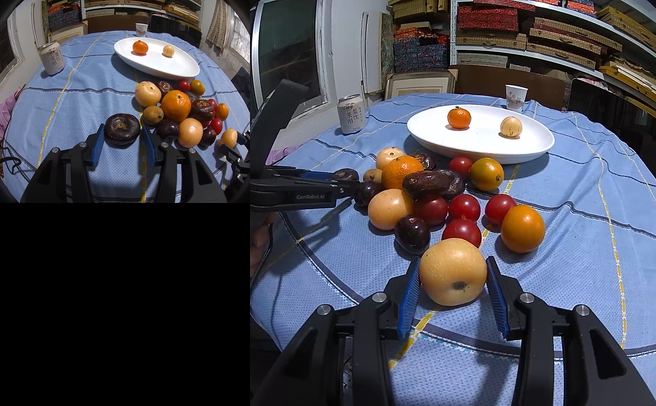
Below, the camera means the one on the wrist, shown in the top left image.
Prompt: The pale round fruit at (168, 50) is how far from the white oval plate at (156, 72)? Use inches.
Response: Straight line: 6.3 inches.

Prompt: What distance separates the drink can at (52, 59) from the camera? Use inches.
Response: About 7.0 inches from the camera.

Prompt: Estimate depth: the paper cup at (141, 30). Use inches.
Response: Maybe 16.3 inches.

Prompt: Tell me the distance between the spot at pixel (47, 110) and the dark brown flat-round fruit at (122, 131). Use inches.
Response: roughly 5.8 inches

